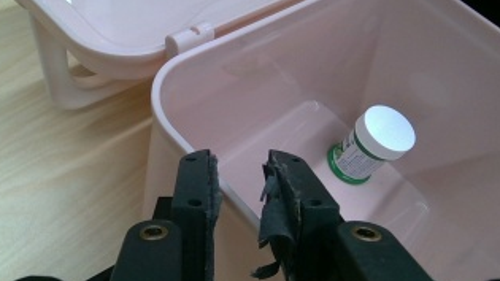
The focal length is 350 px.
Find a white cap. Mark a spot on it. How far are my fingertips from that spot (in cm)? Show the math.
Where the fingertips would meet: pixel (241, 169), depth: about 11.2 cm
White cap: pixel (384, 132), depth: about 24.2 cm
Ahead = object depth - fingertip depth = 24.2 - 11.2 = 13.0 cm
Right of the fingertips: about 11.3 cm
Down from the fingertips: about -2.4 cm
Straight-line distance = sqrt(ahead^2 + right^2 + down^2) = sqrt(13.0^2 + 11.3^2 + (-2.4)^2) = 17.4 cm
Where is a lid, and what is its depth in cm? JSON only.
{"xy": [116, 11], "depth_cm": 19.2}
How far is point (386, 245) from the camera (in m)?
0.07
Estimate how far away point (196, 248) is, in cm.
7.7
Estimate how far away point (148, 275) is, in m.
0.06
